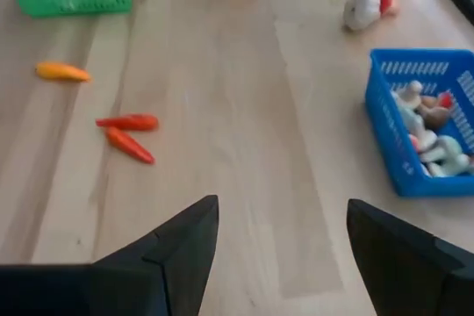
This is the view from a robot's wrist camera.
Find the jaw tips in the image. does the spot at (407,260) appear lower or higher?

lower

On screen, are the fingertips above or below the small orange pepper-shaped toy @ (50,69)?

below

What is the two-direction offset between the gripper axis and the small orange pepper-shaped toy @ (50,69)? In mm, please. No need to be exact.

239 to the left, 39 up

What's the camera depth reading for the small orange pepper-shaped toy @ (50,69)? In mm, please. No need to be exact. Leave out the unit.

305

